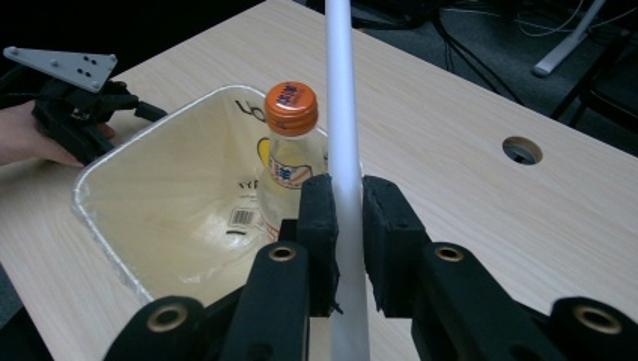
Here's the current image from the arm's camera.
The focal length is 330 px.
> How broad is the orange cap at (291, 98)?
1.0 in
> distance camera the orange cap at (291, 98)
6.6 in.
> How much distance separates the camera from the white straw at (351, 298)?
It's about 3.5 in away.
